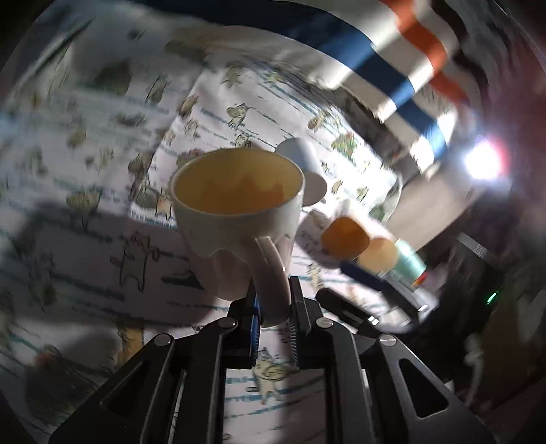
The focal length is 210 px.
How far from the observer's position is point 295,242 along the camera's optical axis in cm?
28.6

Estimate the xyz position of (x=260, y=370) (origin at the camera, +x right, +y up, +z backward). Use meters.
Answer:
(-0.010, -0.120, -0.147)

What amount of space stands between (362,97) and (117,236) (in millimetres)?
429

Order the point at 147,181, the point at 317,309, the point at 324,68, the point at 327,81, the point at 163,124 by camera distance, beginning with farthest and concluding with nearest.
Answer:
the point at 163,124 → the point at 327,81 → the point at 324,68 → the point at 147,181 → the point at 317,309

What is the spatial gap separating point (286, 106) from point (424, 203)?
19.56 inches

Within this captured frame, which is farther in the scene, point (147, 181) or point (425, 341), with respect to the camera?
point (147, 181)

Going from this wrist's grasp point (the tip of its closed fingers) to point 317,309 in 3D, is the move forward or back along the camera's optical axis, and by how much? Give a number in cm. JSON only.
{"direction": "back", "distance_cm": 3.8}

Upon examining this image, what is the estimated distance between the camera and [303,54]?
202 millimetres

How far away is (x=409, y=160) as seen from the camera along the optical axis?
22.15 inches

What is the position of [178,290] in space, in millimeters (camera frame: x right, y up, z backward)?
(-74, -50, -150)

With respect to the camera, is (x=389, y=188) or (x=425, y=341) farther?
(x=389, y=188)

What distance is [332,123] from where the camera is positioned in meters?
0.396

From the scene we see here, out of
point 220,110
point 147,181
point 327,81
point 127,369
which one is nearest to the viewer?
point 127,369

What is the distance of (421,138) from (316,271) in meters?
0.427

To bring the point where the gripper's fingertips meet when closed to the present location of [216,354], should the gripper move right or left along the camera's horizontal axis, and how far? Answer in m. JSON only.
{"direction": "left", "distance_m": 0.019}

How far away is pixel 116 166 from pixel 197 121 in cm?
18.0

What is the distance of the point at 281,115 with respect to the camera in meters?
0.360

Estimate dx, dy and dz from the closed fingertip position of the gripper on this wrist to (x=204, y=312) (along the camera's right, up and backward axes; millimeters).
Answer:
(-54, -33, -22)

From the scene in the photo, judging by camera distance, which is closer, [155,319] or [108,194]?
[155,319]

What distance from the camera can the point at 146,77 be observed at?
0.228 m

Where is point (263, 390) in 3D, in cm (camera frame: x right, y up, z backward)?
(-0.7, -13.4, -13.6)

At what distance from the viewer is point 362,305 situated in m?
0.293

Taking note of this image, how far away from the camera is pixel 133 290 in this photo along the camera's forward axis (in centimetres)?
12.5

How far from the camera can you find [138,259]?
5.57 inches

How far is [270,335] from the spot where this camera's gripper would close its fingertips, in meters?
0.077

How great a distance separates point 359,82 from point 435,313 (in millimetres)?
386

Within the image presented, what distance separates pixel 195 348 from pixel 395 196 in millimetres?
695
